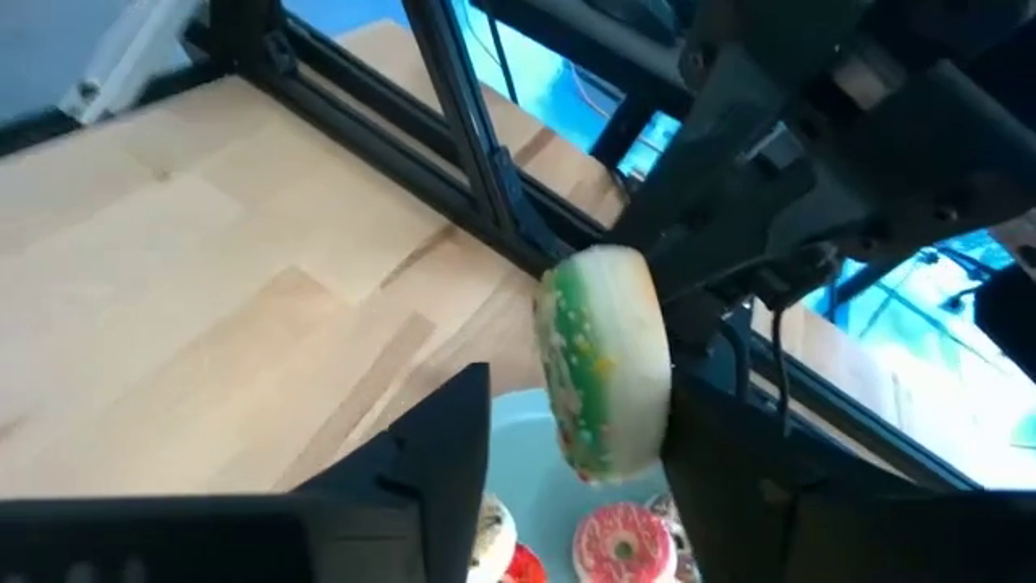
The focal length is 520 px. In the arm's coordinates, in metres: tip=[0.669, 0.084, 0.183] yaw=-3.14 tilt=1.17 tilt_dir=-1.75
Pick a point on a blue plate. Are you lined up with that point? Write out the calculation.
Blue plate: pixel (541, 491)
Where the gripper would land, going straight down: (575, 383)
Error right in the image ≈ 0.069 m, ignoring height (the point only appears left of the landing spot because of the viewpoint)
Error up in the image ≈ 0.057 m, ignoring height (the point only appears below the landing spot because of the viewpoint)
Image right, in the arm's axes = (cos(yaw), sin(yaw)) = (cos(-3.14), sin(-3.14)) = (-1.000, -0.002)
Image up, in the arm's axes = (-sin(yaw), cos(yaw)) = (0.002, -1.000)
Move = error right × image right + error up × image up = 0.069 × (-1.000, -0.002) + 0.057 × (0.002, -1.000) = (-0.069, -0.057) m
Goal = tip + move = (0.669, 0.084) + (-0.069, -0.057) = (0.600, 0.027) m
Length of the move = √((-0.069)² + (-0.057)²) = 0.089 m
Lined up (within 0.02 m)? 0.089 ≥ 0.02, so no
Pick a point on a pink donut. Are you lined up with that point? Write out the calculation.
Pink donut: pixel (624, 553)
Where the gripper would land, going straight down: (575, 383)
Error right in the image ≈ 0.103 m
Error up in the image ≈ 0.024 m, ignoring height (the point only appears below the landing spot because of the viewpoint)
Image right, in the arm's axes = (cos(yaw), sin(yaw)) = (cos(-3.14), sin(-3.14)) = (-1.000, -0.002)
Image up, in the arm's axes = (-sin(yaw), cos(yaw)) = (0.002, -1.000)
Move = error right × image right + error up × image up = 0.103 × (-1.000, -0.002) + 0.024 × (0.002, -1.000) = (-0.103, -0.024) m
Goal = tip + move = (0.669, 0.084) + (-0.103, -0.024) = (0.566, 0.060) m
Length of the move = √((-0.103)² + (-0.024)²) = 0.106 m
Lined up (within 0.02 m)? 0.106 ≥ 0.02, so no
